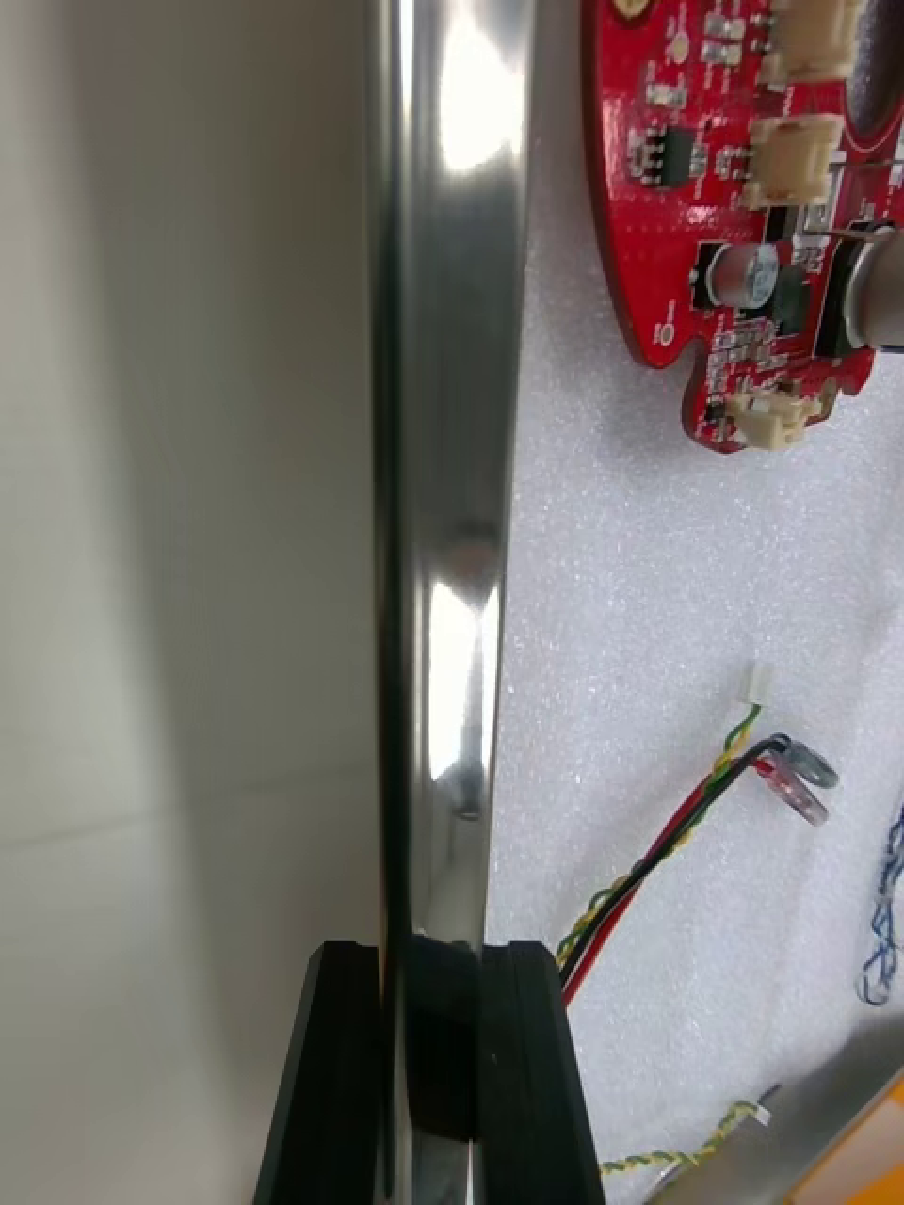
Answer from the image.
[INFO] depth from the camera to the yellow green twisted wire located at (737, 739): 19.7 cm
